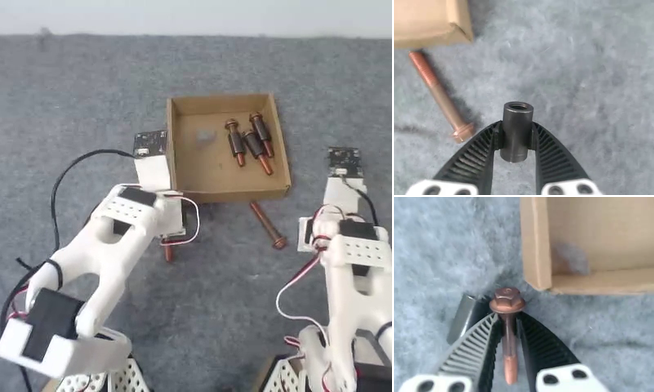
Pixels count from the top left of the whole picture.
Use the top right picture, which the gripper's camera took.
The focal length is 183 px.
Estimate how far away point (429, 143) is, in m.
0.151
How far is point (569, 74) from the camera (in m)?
0.144
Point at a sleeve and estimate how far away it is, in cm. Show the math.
Pixel: (517, 118)
Edges: (514, 162), (519, 101)
Size in pixels = √((519 − 514)² + (162 − 101)²) = 61 px
Real size ≈ 4.1 cm
Depth = focal length × real size / size in pixels = 183 × 4.1 / 61 = 12.3 cm
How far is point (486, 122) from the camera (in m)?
0.149
